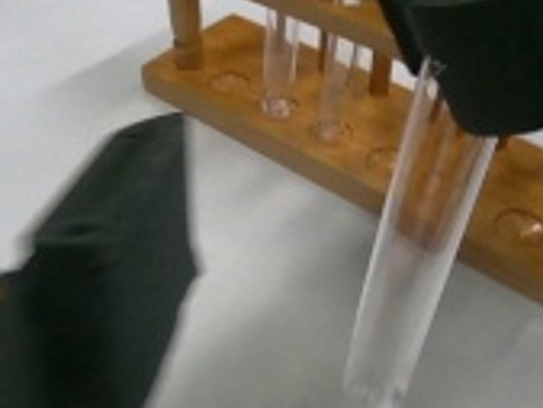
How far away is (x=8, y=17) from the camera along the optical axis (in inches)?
16.00

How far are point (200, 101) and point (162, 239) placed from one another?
0.245 m

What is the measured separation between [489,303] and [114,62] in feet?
0.751

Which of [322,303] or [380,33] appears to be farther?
[322,303]

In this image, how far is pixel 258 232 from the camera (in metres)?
0.285

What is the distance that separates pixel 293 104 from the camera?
0.319 m

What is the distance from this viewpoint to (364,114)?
0.314m

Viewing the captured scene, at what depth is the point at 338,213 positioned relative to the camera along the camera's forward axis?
11.49 inches

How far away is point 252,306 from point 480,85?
18.5 cm

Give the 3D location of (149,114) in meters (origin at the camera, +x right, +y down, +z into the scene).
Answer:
(-0.059, -0.044, 0.340)

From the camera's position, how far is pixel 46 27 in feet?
1.307

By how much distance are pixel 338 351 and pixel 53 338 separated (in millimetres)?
178

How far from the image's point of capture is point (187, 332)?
0.830 feet

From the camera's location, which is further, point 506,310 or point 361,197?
point 361,197

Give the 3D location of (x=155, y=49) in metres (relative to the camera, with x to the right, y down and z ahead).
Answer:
(-0.062, -0.084, 0.379)

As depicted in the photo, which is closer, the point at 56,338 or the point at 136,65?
the point at 56,338

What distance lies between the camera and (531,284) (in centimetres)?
25.3
